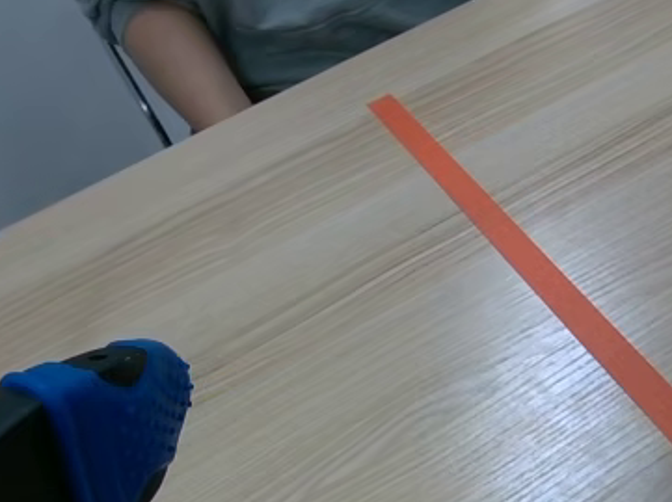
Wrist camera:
Q1. Find the real distance, not the image one, between point 73,376 and point 401,398. Report lengths in mm.
A1. 290

Q2. Say whether point 4,212 sits closer to the lens than point 652,112 does.
A2. no

Q3. Is point 401,398 or is point 462,177 the farther one from the camera?
A3. point 462,177

Q4. depth check: point 73,376 vs point 594,84, which is farther
A4. point 594,84

Q5. I'd like to know the distance between point 4,212 and point 652,112. Report lengths in mm.
A5. 851

Q6. Measure how far point 462,177 and point 339,166 are from each other. Report lengths in mm.
A6. 84

Q7. distance camera point 339,166
Report lengths in mm.
A7. 491

